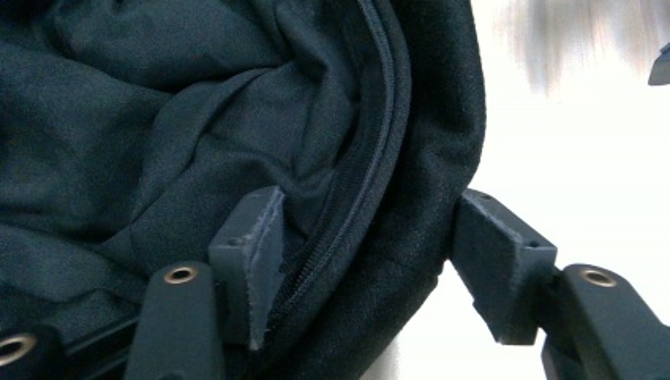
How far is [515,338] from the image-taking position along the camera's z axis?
71mm

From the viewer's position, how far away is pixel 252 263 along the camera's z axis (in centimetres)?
6.5

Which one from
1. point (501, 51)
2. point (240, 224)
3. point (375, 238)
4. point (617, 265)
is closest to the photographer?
point (240, 224)

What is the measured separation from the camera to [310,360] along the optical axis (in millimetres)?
78

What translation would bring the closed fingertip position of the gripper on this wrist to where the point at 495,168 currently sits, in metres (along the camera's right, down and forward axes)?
(0.063, -0.017, 0.041)

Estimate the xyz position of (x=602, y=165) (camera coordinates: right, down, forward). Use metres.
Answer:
(0.123, -0.011, 0.156)

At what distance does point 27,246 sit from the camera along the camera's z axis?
0.312 ft

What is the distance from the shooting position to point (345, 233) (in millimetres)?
83

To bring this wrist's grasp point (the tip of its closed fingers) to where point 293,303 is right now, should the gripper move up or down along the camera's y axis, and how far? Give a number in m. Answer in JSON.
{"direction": "down", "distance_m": 0.017}

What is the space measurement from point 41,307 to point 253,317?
6.4 cm

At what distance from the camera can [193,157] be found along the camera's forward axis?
98 mm

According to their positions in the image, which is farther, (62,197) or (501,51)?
(501,51)

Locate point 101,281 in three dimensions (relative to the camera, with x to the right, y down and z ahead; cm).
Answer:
(-6.4, 2.5, 9.4)

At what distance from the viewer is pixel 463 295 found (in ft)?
0.44

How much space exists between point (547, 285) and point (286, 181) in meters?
0.07

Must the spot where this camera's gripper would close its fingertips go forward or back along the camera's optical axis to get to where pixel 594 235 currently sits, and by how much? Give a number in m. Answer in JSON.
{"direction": "forward", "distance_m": 0.031}

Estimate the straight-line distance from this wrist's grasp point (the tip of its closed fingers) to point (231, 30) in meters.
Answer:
0.07

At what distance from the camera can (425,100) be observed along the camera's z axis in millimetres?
99

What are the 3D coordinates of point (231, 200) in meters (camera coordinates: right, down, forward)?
(-0.028, 0.003, 0.093)

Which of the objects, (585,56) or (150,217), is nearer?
(150,217)

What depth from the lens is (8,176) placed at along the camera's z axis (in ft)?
0.34

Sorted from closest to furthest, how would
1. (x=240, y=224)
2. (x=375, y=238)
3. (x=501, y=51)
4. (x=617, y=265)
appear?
1. (x=240, y=224)
2. (x=375, y=238)
3. (x=617, y=265)
4. (x=501, y=51)

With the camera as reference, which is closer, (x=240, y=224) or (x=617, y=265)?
(x=240, y=224)

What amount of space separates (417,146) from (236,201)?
53 millimetres

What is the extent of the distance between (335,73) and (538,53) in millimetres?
138

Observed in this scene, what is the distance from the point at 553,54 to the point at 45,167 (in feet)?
0.74
